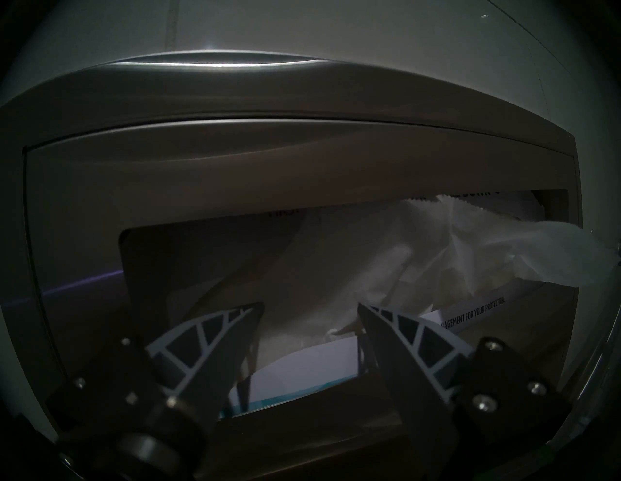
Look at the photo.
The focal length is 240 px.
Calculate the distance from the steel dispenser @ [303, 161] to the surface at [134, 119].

5.8cm

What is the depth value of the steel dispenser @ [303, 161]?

8.5cm

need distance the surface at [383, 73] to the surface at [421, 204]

6.0cm

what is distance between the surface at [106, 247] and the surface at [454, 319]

17.5cm

